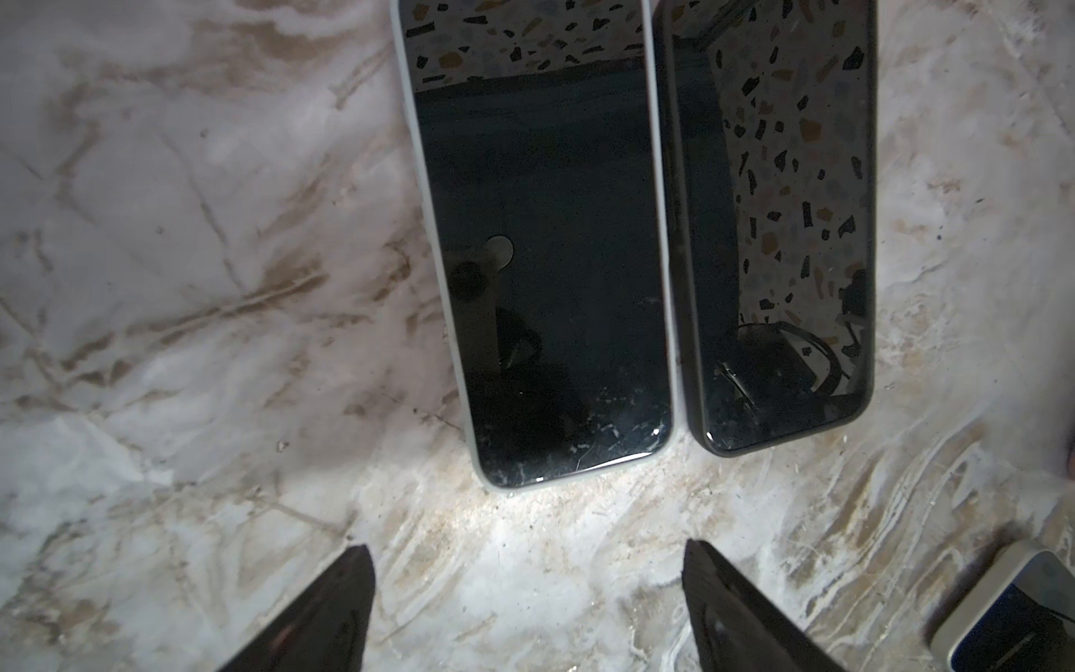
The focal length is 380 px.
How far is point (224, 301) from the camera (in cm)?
11.5
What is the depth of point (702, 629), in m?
0.08
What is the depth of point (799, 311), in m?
0.14
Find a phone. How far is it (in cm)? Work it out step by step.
Location: (528, 78)
Edge pixels: (432, 246), (666, 229)
Size in the image = √((666 - 432)² + (246 - 229)²) = 235 px
Physical size ≈ 7.4 cm
Distance from the camera = focal length · physical size / size in the image = 380 · 7.4 / 235 = 12.0 cm
